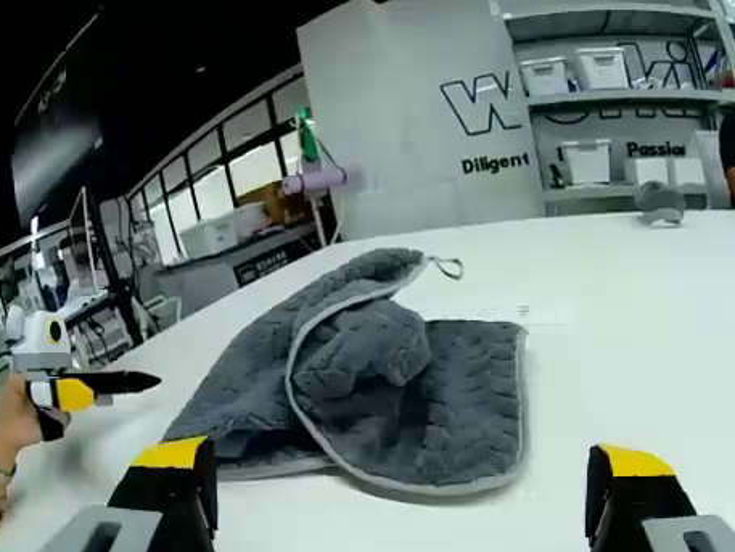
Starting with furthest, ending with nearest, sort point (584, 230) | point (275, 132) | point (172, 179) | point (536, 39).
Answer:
point (172, 179) → point (275, 132) → point (536, 39) → point (584, 230)

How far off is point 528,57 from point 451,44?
23.86 inches

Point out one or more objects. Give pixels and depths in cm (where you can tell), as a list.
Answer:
- large white desk (722, 354)
- grey partition wall (401, 113): 242.5 cm

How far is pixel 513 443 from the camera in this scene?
6.96 inches

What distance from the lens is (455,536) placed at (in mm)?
131

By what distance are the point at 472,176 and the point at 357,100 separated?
1.111 metres

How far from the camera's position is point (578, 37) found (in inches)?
62.93

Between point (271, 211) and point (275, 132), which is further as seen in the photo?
point (275, 132)

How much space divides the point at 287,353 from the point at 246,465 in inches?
3.92

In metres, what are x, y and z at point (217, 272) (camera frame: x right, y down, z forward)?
(-1.027, -0.026, 2.170)

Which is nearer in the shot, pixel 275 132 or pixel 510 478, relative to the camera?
pixel 510 478

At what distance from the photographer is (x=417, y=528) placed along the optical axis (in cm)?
14.2

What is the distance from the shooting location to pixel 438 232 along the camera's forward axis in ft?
3.137

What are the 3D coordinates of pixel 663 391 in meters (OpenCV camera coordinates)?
(0.209, 0.083, 0.163)

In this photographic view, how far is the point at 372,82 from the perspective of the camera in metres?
2.409

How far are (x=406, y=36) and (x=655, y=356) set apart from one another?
111.92 inches

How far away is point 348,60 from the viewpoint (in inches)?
94.88

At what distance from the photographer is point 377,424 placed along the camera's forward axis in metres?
0.208
